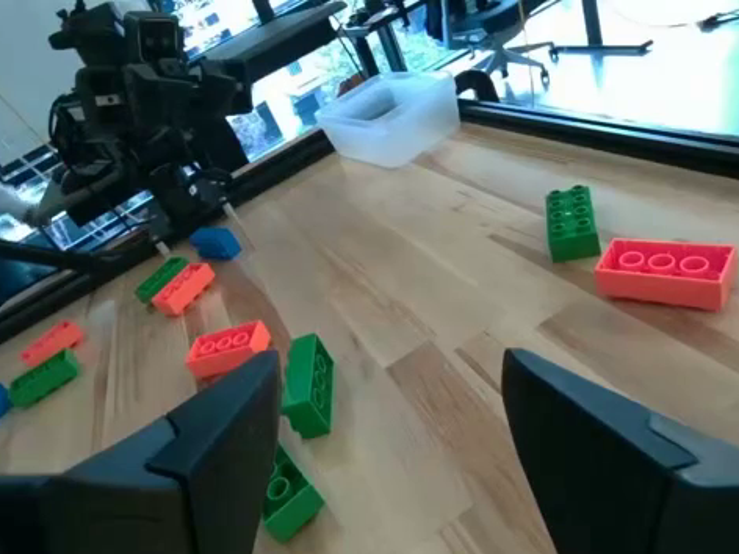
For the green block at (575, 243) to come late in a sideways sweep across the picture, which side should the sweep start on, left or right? left
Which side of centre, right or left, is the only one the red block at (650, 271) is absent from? left
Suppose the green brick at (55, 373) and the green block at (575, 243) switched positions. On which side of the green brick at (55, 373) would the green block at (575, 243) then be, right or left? left
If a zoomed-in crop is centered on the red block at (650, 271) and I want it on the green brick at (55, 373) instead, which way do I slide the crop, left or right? left
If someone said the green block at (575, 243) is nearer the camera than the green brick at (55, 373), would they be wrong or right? right
